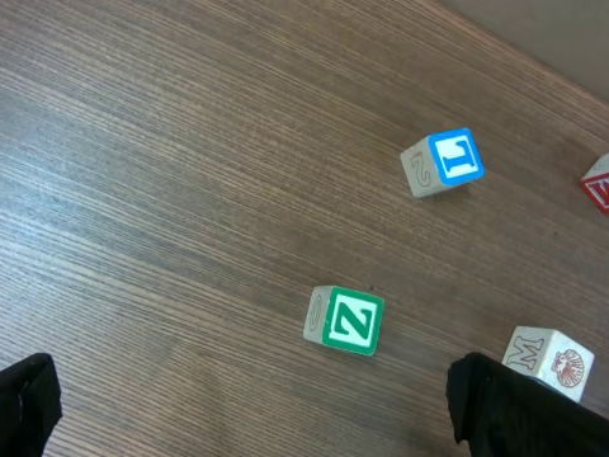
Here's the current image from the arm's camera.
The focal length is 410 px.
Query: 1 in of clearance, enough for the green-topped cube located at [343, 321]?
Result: no
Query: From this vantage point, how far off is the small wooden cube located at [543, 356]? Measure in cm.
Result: It's about 23.0 cm away.
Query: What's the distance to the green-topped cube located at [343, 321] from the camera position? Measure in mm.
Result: Maybe 209 mm.
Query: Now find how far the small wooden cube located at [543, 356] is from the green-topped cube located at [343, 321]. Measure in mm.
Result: About 122 mm apart.
